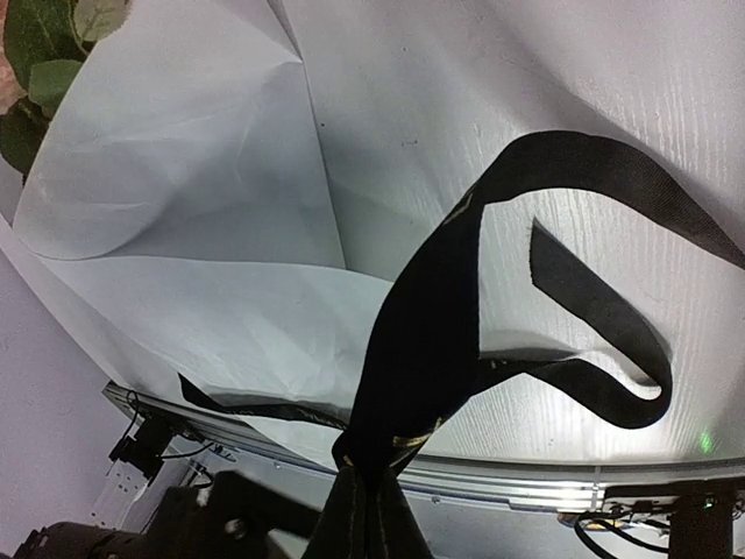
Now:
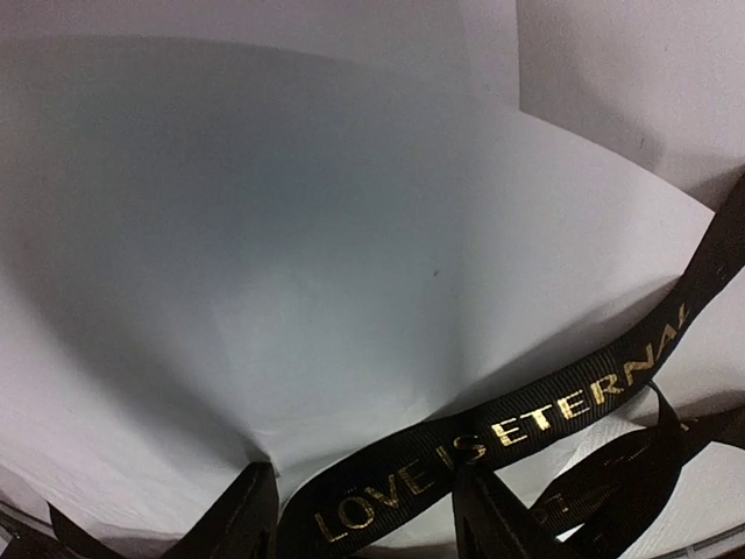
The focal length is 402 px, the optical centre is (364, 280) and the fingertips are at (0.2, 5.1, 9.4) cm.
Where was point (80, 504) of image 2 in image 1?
[198, 373]
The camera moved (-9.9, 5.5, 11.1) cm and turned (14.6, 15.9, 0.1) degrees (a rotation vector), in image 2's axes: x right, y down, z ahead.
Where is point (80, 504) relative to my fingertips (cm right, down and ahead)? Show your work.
Match in image 1: (198, 373)
Lens distortion: too large to triangulate
Estimated depth ≈ 12.1 cm
Right of the camera ≈ -11.9 cm
Down from the camera ≈ 9.4 cm
From the fingertips = (right, down, depth) − fingertips = (-11.9, 9.4, 12.1) − (0.2, 5.1, 9.4) = (-12.1, 4.3, 2.7) cm
Is that point where the fingertips would close? no
